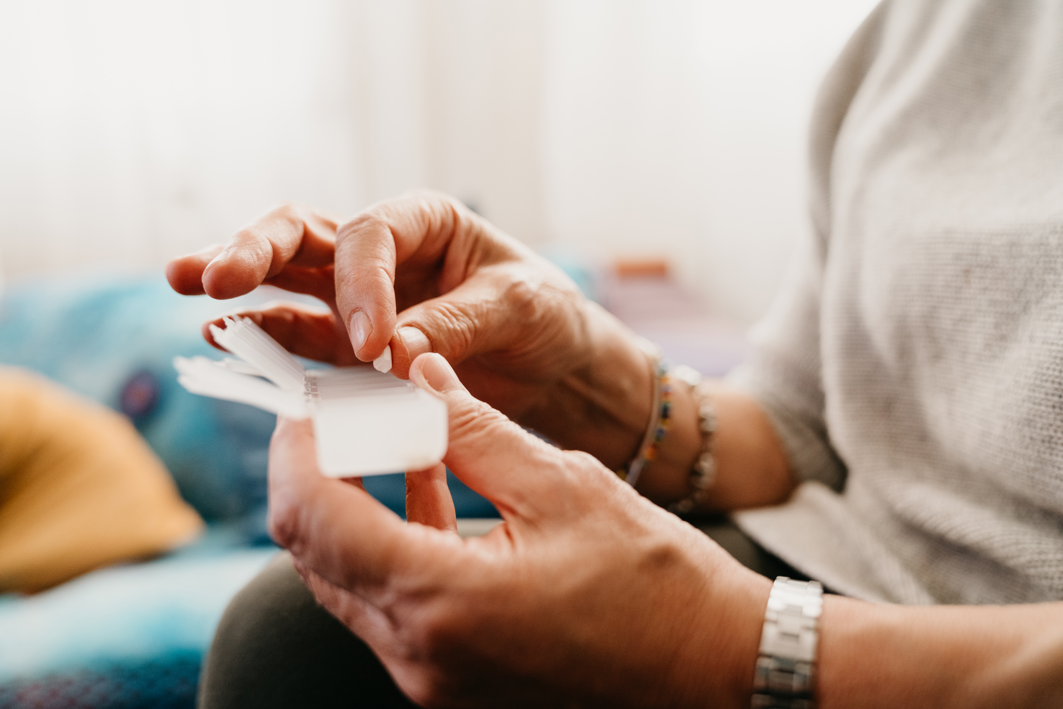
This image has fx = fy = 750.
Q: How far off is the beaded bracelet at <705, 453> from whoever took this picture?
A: about 296 mm
